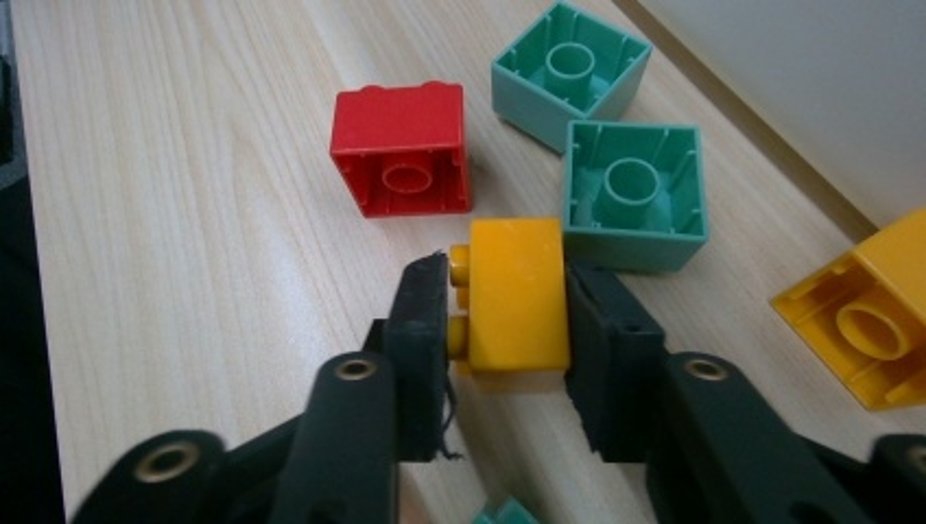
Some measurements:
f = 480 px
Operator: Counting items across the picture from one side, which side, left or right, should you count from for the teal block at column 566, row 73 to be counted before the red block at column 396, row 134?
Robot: right
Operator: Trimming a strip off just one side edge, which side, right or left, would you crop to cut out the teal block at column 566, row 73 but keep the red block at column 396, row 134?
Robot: right
